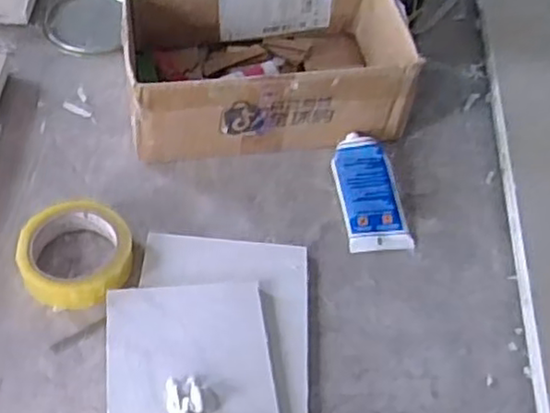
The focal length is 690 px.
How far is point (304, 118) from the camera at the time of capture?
0.704 metres

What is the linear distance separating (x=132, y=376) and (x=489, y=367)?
300 mm

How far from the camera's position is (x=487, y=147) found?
2.498 ft

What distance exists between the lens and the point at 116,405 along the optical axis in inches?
20.89

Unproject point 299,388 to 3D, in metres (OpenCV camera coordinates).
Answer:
(0.018, 0.148, 0.571)

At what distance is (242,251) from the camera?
0.638m

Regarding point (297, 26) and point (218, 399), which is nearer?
point (218, 399)

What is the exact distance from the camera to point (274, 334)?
598mm

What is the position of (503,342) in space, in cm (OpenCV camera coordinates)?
(19.3, 11.6, 62.9)

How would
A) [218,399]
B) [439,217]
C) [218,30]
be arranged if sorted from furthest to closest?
[218,30], [439,217], [218,399]

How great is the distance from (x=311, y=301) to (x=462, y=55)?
1.282 ft

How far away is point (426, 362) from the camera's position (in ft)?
1.990

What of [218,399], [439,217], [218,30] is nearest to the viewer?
[218,399]

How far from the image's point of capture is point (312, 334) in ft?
2.022

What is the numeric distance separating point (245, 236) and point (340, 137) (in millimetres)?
156

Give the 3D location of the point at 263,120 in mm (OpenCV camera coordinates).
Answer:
(-13, -86, 691)

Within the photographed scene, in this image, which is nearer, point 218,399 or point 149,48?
point 218,399

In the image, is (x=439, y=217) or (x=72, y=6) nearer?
(x=439, y=217)

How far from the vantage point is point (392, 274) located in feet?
2.161

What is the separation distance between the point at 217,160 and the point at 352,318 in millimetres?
214

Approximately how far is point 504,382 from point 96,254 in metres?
0.370

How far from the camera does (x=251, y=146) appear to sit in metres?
0.719

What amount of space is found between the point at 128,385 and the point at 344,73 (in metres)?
0.346
